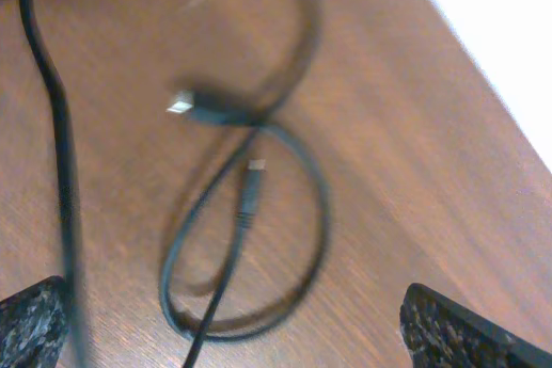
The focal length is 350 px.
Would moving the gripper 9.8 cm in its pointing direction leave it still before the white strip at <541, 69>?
Yes
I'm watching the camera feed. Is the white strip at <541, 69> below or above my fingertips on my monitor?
Above
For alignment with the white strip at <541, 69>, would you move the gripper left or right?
right
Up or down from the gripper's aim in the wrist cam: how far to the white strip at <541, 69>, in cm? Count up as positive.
+3.1
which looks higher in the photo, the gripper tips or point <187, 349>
The gripper tips
